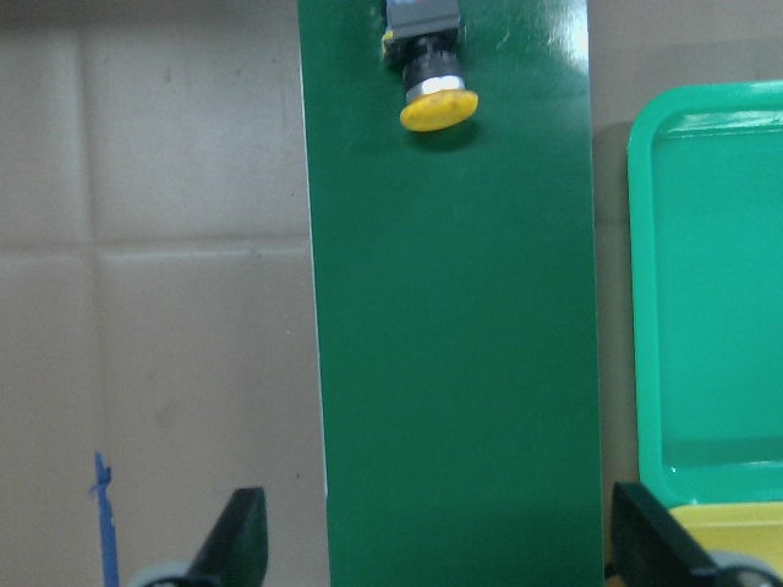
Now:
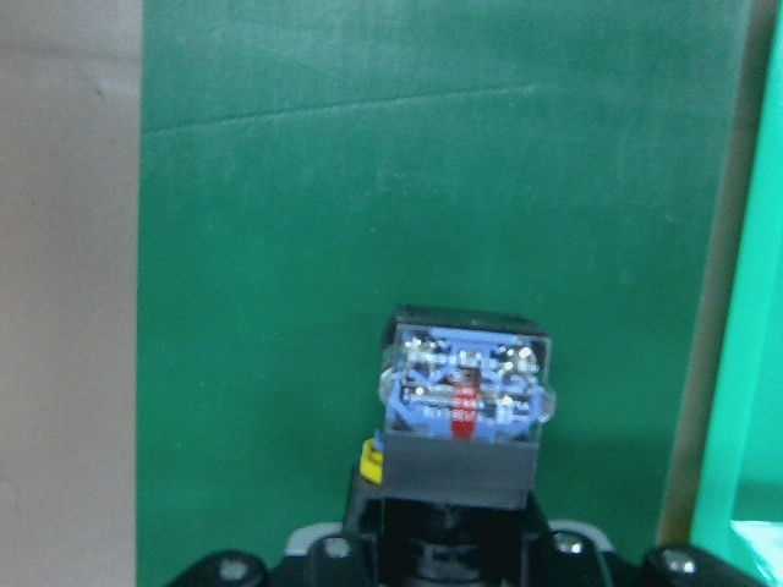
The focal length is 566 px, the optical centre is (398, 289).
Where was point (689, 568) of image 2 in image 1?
on the gripper
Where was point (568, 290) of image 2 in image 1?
[528, 336]
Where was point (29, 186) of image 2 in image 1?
[224, 312]
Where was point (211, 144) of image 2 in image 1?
[347, 289]
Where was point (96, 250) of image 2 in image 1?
[264, 344]
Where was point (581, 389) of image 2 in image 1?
[543, 386]
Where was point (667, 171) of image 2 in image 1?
[567, 272]
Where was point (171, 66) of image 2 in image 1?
[326, 257]
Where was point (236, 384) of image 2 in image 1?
[369, 403]
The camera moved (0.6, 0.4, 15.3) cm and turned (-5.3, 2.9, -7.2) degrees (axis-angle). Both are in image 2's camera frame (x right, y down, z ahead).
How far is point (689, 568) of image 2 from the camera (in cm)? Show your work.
Same point in image 1: it moves with the camera, so can't triangulate
Depth by eye ≈ 10.2 cm
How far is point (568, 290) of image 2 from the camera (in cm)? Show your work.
Same point in image 1: (528, 336)
Lens distortion: small
Without the rotation = (528, 336) rotated by (5.3, -2.9, 7.2) degrees = (494, 297)
Shift in x = 494 − 568 = -74 px
Pixels from centre = 494 − 398 = 96 px
Depth = (focal length × move right − pixels from centre × move ahead) / shift = (566 × 0.6 − 96 × 15.3) / (-74) = (339.6 − 1468.8) / (-74) = -1129.2 / (-74) = 15.3 cm
